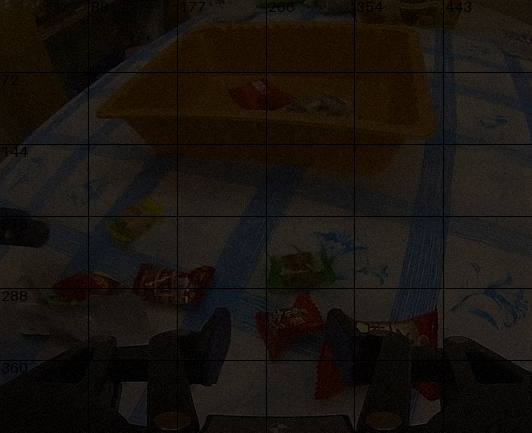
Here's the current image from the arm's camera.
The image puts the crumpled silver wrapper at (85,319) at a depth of 8.0 inches.
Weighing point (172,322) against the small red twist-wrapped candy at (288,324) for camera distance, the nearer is the small red twist-wrapped candy at (288,324).
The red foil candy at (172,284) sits 8.7 inches from the camera.
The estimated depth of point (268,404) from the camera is 7.0 inches.
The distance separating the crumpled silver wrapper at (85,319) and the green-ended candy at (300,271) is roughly 5.6 inches.
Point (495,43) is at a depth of 18.7 inches.
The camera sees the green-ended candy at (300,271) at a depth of 8.5 inches.
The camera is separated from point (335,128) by 9.0 inches.
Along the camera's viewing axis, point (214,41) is 16.1 inches out.
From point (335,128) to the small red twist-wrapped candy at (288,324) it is 5.0 inches.
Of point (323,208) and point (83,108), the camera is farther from point (83,108).
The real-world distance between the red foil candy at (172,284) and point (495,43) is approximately 24.5 inches.
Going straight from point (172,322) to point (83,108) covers 14.6 inches.
